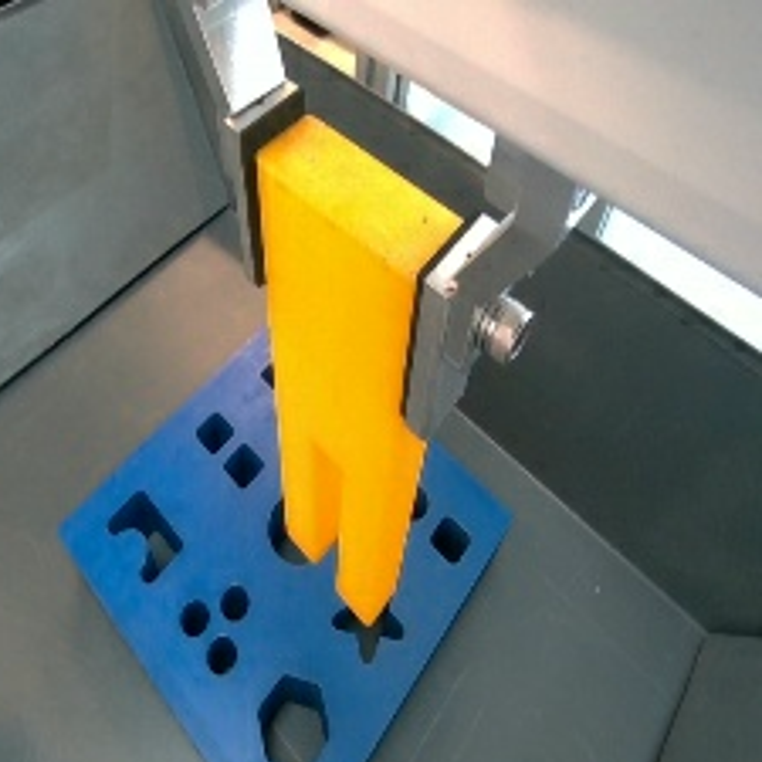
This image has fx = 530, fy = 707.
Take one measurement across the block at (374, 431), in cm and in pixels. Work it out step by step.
Physical span ≈ 14.5 cm
Edge pixels: (354, 143), (387, 599)
Apparent span = sqrt((387 - 354)^2 + (599 - 143)^2) = 457 px
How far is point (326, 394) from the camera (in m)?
0.158
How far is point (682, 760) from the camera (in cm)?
33.9
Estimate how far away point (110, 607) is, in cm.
34.0
